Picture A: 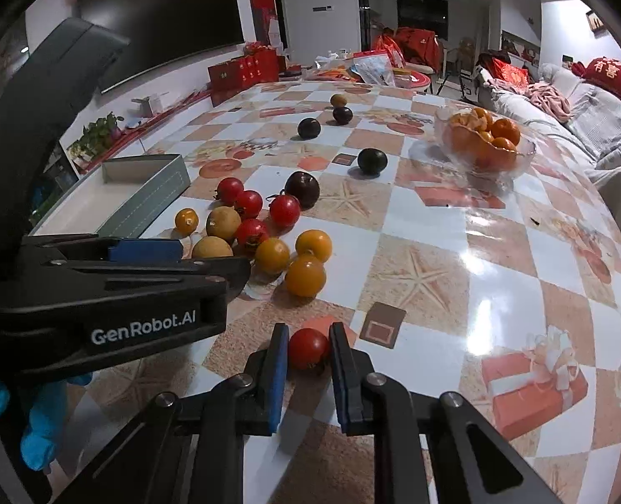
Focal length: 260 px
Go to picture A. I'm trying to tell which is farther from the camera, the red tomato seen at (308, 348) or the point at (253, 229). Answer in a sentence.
Of the red tomato seen at (308, 348) and the point at (253, 229), the one farther from the camera is the point at (253, 229).

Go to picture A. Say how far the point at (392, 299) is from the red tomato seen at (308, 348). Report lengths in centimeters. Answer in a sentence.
As the crow flies, the point at (392, 299) to the red tomato seen at (308, 348) is 6.0 cm.

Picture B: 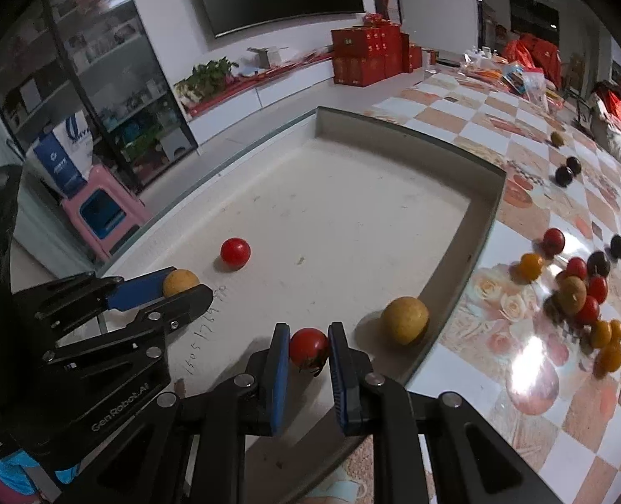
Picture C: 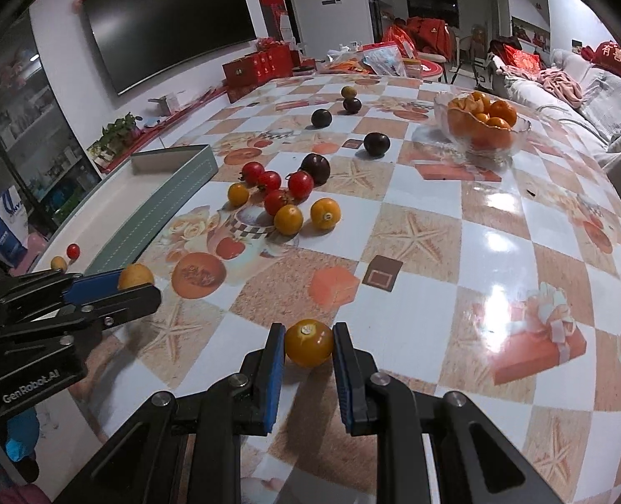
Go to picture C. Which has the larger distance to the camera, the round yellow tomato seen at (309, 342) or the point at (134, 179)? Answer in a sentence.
Between the round yellow tomato seen at (309, 342) and the point at (134, 179), the one lying at greater depth is the point at (134, 179).

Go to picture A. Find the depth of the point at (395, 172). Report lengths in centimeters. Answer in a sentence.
The point at (395, 172) lies at roughly 22.4 cm from the camera.

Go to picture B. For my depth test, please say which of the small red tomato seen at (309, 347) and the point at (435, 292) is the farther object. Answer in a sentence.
Of the small red tomato seen at (309, 347) and the point at (435, 292), the more distant from the viewpoint is the point at (435, 292).

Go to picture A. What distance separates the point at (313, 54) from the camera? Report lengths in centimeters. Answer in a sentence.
The camera is separated from the point at (313, 54) by 342.3 cm.

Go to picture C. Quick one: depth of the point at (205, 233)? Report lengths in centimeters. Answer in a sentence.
The camera is separated from the point at (205, 233) by 20.7 cm.

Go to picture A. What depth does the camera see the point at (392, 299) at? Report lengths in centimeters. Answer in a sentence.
Measured from the camera, the point at (392, 299) is 13.7 cm away.

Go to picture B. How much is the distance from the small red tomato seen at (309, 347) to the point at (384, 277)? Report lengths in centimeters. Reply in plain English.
Straight-line distance, the small red tomato seen at (309, 347) to the point at (384, 277): 7.1 cm.

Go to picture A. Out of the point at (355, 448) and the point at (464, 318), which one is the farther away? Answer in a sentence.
Between the point at (355, 448) and the point at (464, 318), the object deeper in the scene is the point at (464, 318).

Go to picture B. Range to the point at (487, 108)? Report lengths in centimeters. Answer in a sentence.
In camera coordinates, the point at (487, 108) has a depth of 30.3 cm.

